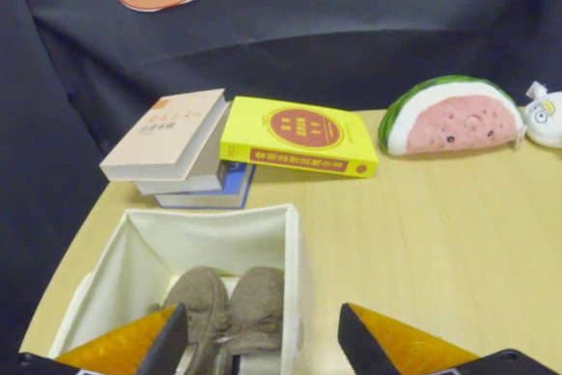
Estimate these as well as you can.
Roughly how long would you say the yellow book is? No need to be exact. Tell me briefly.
Best guess, 27 centimetres.
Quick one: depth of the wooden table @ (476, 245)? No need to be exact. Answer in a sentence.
It's about 36 centimetres away.
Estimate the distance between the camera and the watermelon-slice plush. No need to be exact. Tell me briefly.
Approximately 47 centimetres.
